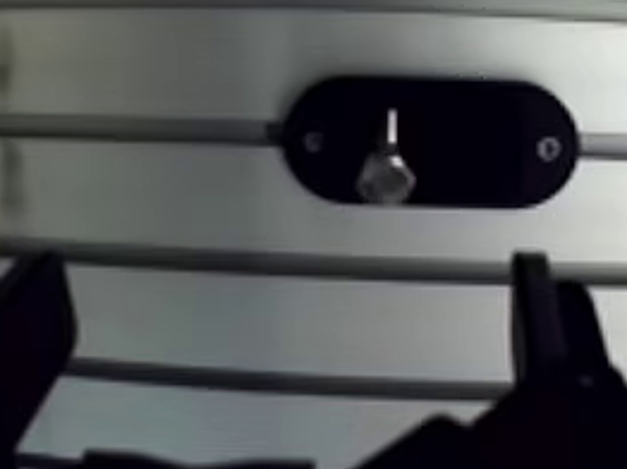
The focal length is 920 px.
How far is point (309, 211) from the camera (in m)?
0.336
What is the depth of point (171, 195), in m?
0.334
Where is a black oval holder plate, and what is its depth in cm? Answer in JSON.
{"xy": [489, 147], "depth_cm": 32.0}
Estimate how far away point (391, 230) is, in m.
0.339
